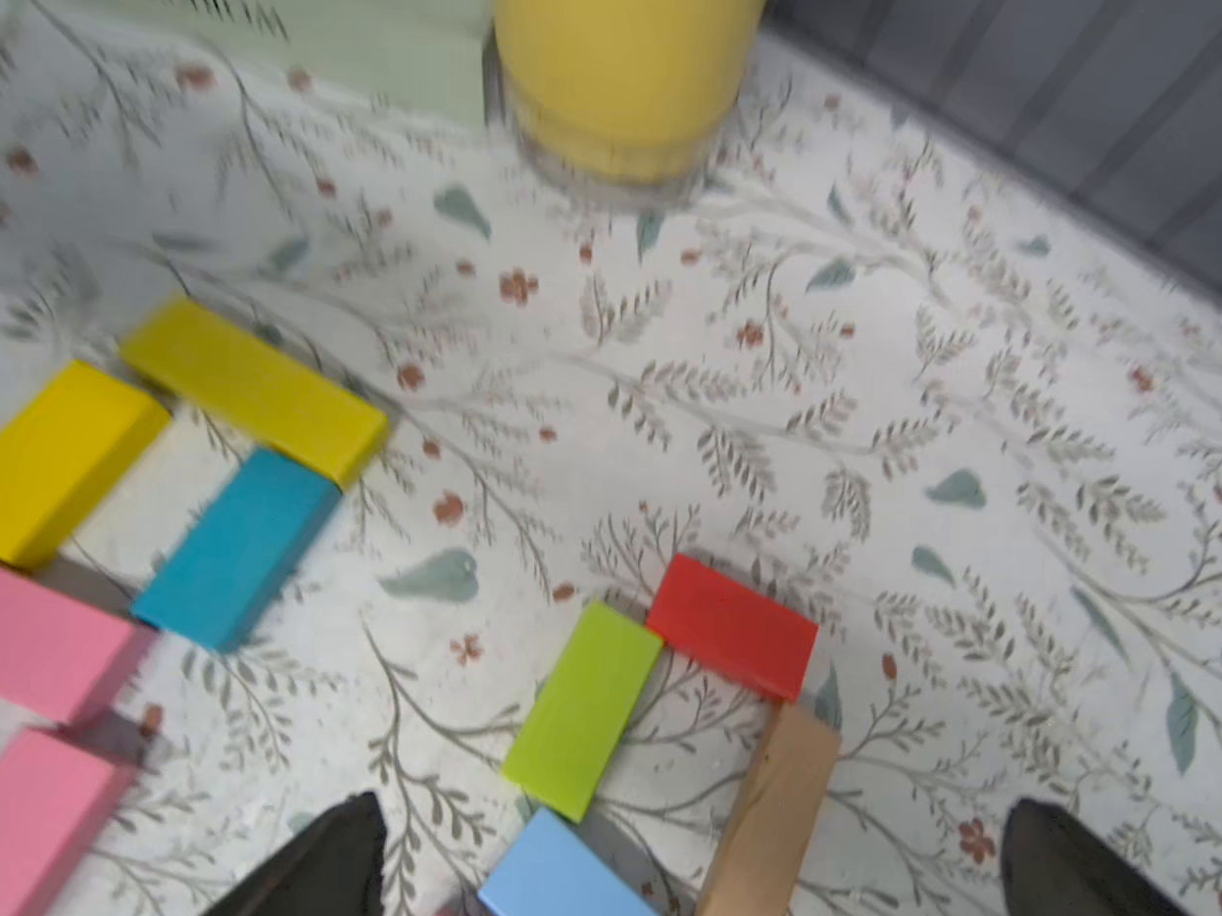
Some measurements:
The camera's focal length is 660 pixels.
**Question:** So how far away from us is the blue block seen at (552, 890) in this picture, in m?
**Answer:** It's roughly 0.198 m from the lens.

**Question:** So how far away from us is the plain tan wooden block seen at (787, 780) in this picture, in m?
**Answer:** It's roughly 0.225 m from the lens.

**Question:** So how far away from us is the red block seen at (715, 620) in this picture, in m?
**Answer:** It's roughly 0.240 m from the lens.

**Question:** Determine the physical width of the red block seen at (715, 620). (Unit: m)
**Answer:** Around 0.030 m across.

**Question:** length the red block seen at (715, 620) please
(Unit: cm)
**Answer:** I'd guess 6.0 cm.

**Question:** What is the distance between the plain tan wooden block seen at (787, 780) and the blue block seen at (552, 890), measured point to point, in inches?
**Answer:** approx 3.2 in

